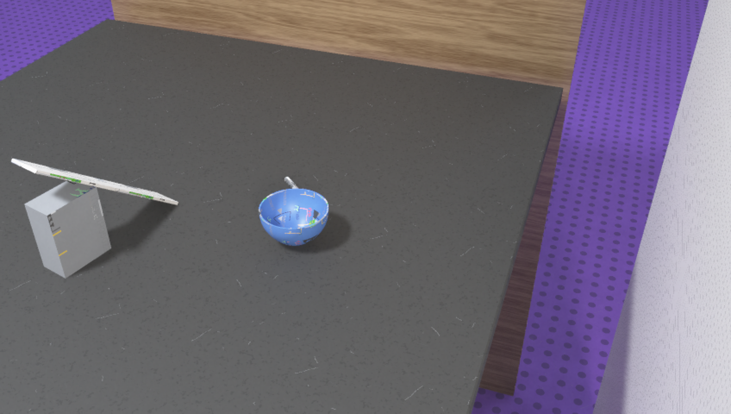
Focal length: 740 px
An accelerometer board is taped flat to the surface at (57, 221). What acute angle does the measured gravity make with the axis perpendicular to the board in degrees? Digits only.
90

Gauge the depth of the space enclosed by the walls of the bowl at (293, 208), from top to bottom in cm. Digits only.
4

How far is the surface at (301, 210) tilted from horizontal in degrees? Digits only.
56

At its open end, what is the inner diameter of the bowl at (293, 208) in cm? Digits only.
8

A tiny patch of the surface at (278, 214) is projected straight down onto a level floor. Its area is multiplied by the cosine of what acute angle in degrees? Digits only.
56

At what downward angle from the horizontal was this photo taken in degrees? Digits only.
35

